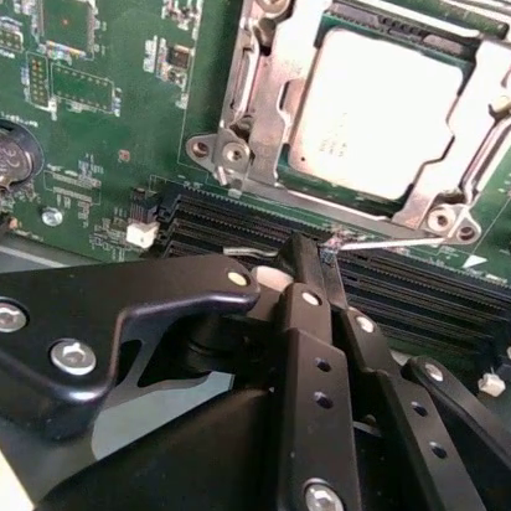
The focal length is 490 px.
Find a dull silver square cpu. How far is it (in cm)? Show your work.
Location: (373, 112)
Edges: (354, 190), (400, 46)
Size in the image = √((400 - 354)² + (190 - 46)²) = 151 px
Real size ≈ 4.2 cm
Depth = focal length · real size / size in the image = 490 · 4.2 / 151 = 13.6 cm
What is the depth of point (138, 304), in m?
0.088
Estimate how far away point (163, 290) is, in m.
0.095
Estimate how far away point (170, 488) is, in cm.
6.4
